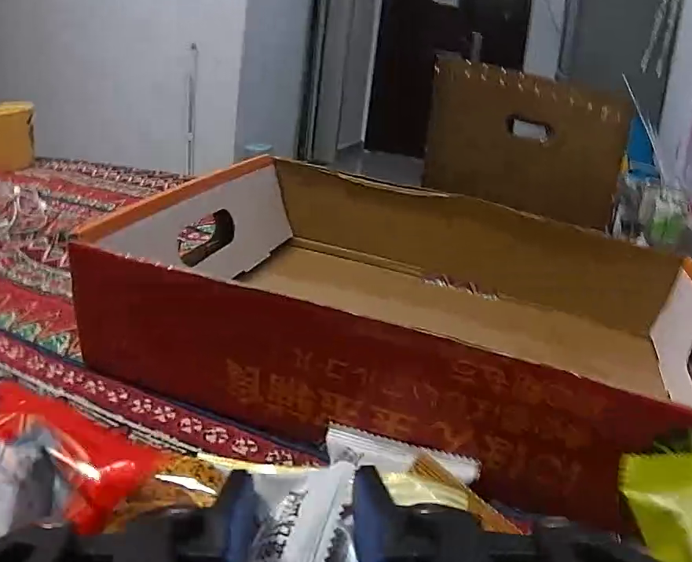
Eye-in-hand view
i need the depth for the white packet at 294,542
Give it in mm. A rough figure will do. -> The camera is 138 millimetres from the white packet at 294,542.
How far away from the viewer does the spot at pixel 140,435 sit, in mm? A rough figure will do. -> Somewhere near 235 millimetres.
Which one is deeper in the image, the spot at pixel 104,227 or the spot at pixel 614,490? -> The spot at pixel 104,227 is further away.
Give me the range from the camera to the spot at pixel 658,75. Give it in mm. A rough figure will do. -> It's 2462 millimetres away.
